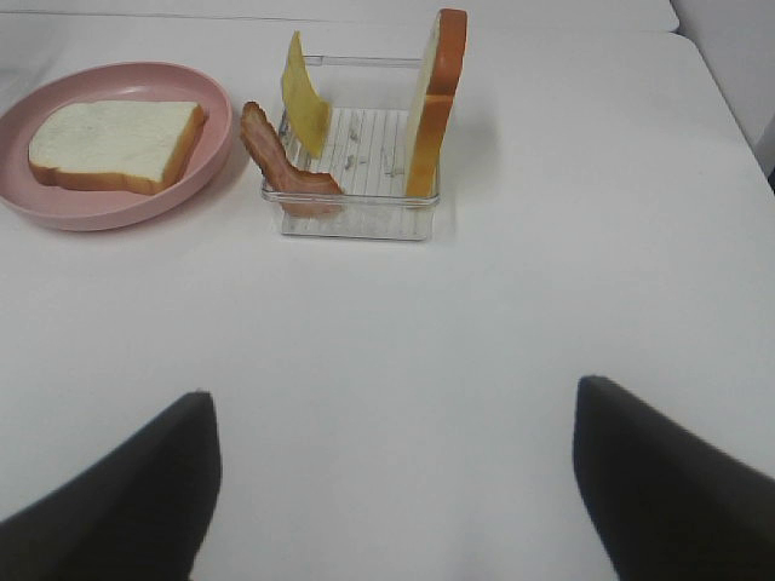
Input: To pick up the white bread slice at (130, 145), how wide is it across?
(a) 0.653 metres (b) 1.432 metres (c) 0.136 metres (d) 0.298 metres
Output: c
